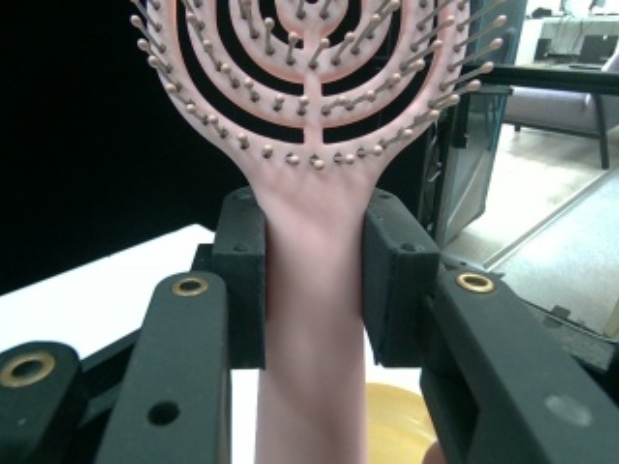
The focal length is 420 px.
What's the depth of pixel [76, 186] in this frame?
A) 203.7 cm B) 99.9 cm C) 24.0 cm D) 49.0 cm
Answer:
D
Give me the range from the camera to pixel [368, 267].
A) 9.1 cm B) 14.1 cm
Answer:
A
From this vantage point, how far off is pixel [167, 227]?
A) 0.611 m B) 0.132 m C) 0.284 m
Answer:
A
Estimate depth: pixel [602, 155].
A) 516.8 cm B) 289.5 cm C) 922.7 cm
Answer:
B
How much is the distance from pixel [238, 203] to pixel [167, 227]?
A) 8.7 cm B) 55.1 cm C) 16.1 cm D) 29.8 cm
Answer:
B
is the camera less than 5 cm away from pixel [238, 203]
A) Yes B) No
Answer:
B
